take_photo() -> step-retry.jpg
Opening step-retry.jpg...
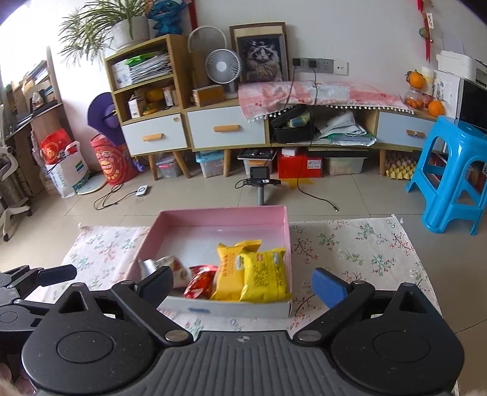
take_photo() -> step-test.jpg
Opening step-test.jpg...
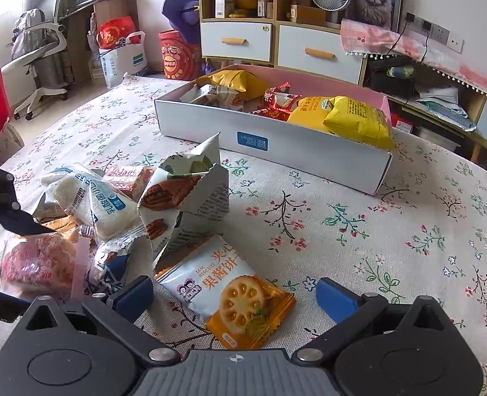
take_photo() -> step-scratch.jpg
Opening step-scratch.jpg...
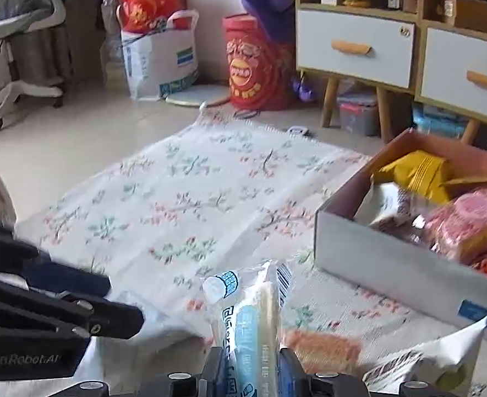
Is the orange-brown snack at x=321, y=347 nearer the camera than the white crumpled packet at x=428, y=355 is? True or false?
False.
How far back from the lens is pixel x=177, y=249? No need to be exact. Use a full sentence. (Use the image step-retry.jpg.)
The distance between the camera and pixel x=177, y=249 comes out to 42 cm.
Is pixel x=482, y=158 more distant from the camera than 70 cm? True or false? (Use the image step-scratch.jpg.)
False.
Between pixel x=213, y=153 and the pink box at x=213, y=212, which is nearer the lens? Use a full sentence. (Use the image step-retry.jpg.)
Of the pink box at x=213, y=212 and pixel x=213, y=153, the camera is closer to the pink box at x=213, y=212.
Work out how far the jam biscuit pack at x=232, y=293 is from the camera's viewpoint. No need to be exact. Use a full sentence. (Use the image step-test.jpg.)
The camera sees the jam biscuit pack at x=232, y=293 at a depth of 13 cm.
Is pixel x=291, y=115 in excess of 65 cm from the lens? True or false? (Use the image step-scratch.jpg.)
True.
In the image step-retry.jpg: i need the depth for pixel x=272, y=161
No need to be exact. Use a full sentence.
Pixel x=272, y=161 sits 117 cm from the camera.
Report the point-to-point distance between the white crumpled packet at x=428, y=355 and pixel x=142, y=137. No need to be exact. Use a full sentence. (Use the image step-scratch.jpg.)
In the real scene, the white crumpled packet at x=428, y=355 and pixel x=142, y=137 are separated by 136 cm, point to point.
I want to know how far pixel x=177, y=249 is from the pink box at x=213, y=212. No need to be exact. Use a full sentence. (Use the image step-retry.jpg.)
The distance from pixel x=177, y=249 to the pink box at x=213, y=212 is 10 cm.
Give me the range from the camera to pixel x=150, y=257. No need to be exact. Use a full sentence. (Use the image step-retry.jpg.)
Pixel x=150, y=257 appears at a camera distance of 39 cm.
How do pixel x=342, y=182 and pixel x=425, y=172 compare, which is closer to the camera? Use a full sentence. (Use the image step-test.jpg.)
Between pixel x=342, y=182 and pixel x=425, y=172, the one more in the foreground is pixel x=342, y=182.
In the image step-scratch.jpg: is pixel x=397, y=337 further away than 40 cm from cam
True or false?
False.
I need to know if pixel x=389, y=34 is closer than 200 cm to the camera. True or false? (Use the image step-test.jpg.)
True.
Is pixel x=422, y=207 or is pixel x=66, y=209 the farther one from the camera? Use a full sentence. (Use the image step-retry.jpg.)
Measured from the camera, the farther of pixel x=422, y=207 and pixel x=66, y=209 is pixel x=66, y=209.
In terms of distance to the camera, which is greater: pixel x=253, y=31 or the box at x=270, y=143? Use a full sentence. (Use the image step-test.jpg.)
Comparing pixel x=253, y=31 with the box at x=270, y=143, the object at greater depth is pixel x=253, y=31.
